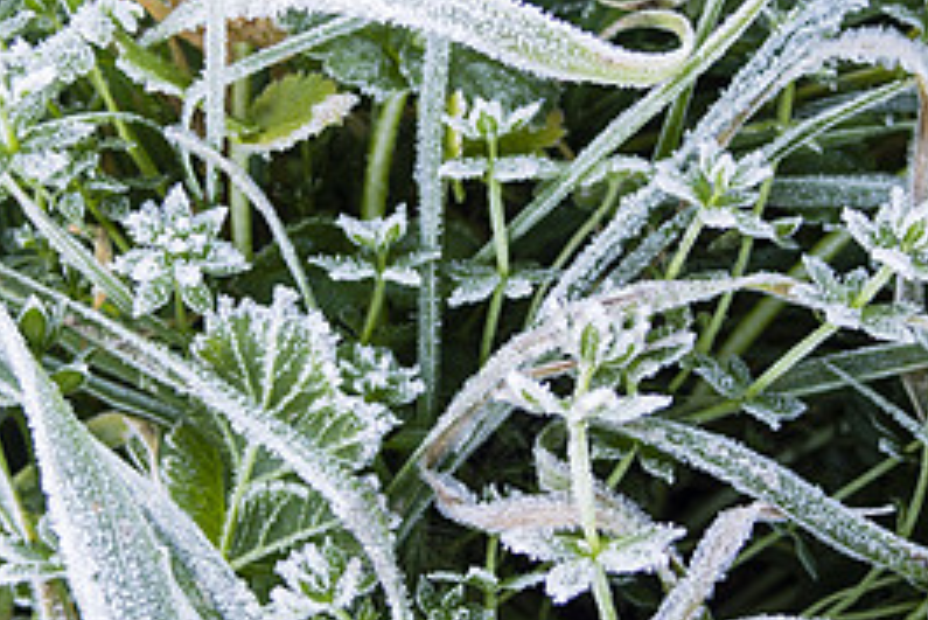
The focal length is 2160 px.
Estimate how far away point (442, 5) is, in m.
0.294
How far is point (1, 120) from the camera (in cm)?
29.8
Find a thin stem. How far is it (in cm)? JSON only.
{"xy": [432, 194], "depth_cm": 32.6}
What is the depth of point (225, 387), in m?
0.308
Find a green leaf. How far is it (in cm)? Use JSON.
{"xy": [442, 19], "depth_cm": 29.4}
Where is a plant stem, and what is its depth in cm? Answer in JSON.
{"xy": [383, 155], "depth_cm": 34.5}
